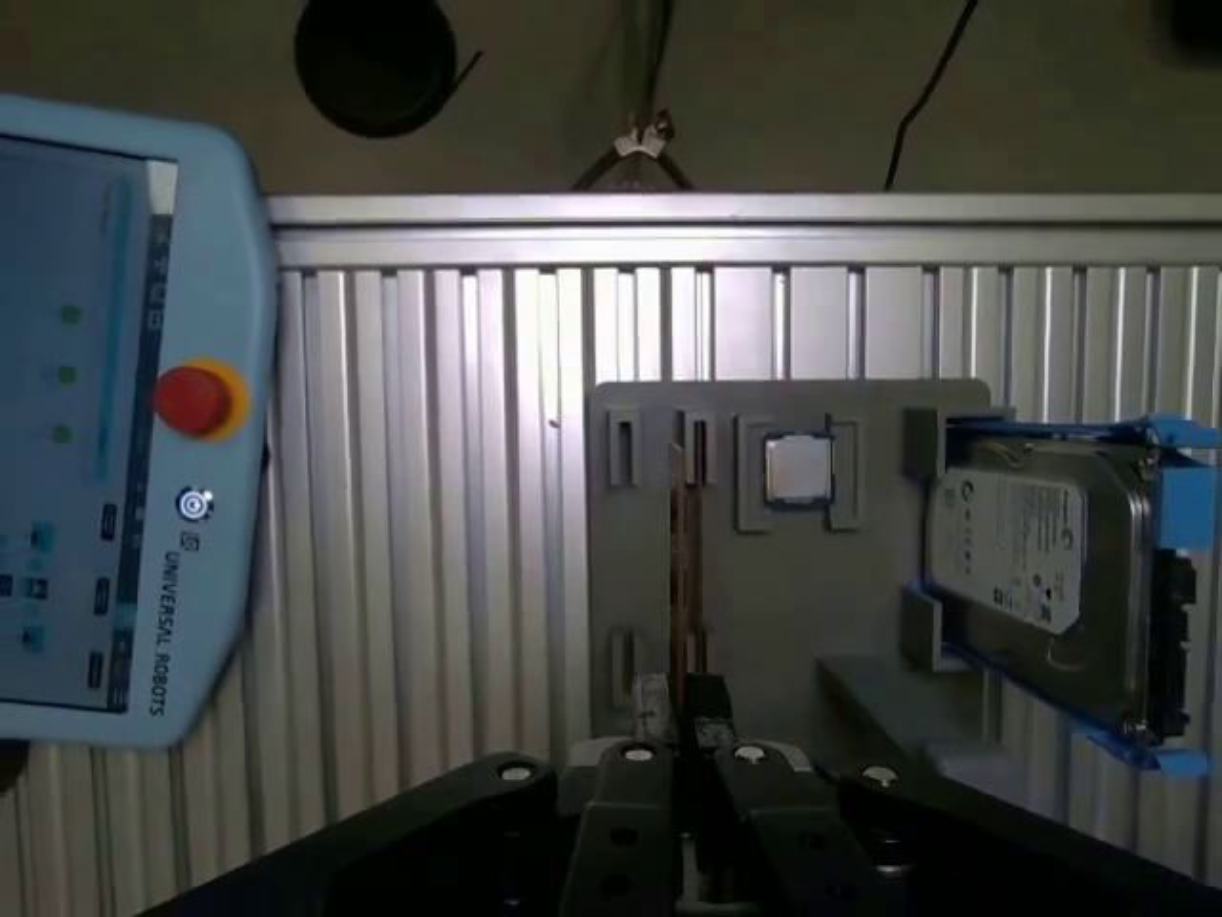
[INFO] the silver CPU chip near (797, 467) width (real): 3 cm
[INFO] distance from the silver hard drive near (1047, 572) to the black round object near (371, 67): 117 cm
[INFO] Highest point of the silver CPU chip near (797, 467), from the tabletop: 2 cm
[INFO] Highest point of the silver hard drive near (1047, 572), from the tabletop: 16 cm
